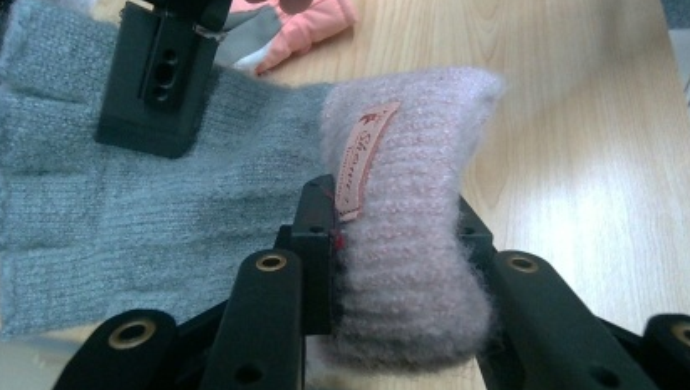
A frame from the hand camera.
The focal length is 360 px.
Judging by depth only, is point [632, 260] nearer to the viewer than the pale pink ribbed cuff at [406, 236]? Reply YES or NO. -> NO
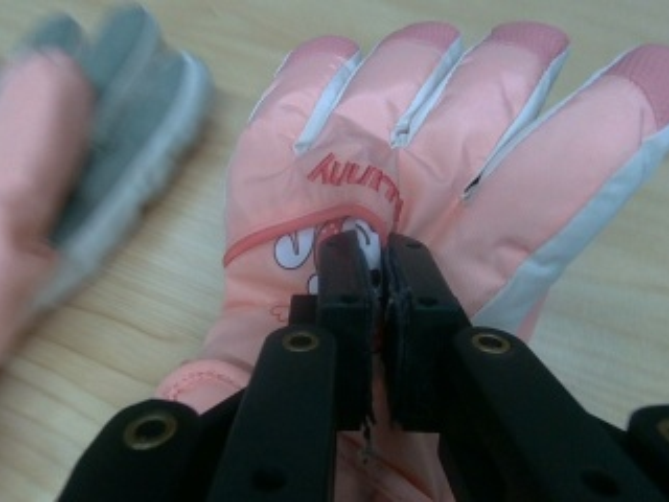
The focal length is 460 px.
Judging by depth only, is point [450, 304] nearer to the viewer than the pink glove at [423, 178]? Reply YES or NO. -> YES
